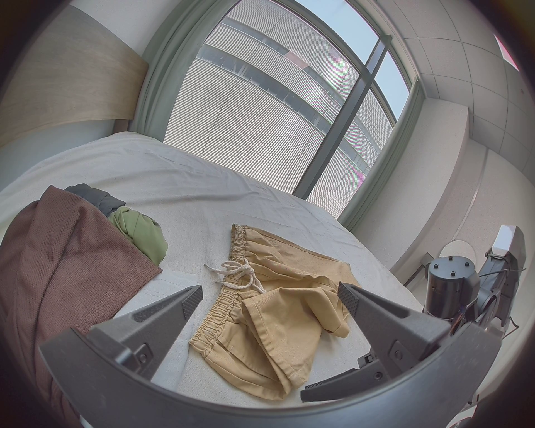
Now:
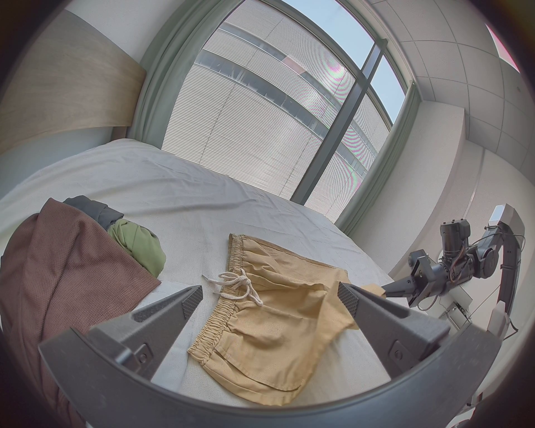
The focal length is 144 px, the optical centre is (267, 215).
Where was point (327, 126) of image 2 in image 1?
[329, 122]
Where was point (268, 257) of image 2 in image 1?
[271, 247]
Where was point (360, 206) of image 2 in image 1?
[362, 202]
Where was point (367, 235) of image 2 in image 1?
[369, 231]
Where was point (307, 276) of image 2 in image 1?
[310, 268]
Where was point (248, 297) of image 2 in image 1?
[252, 286]
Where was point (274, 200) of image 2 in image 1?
[276, 194]
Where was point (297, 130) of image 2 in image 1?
[300, 124]
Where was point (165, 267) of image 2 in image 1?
[167, 256]
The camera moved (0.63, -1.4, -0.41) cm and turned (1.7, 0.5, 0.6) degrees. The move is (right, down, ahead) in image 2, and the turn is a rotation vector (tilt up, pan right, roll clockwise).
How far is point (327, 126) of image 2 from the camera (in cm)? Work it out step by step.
Same point in image 1: (329, 122)
Lens distortion: too large to triangulate
Depth: about 120.7 cm
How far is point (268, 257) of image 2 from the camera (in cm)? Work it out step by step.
Same point in image 1: (271, 247)
Lens distortion: small
With the camera's turn undone = (271, 247) rotated by (-1.7, -0.5, -0.6) degrees = (270, 251)
Disparity in y = 251 - 257 = -6 px, too small to triangulate
Depth: about 35.5 cm
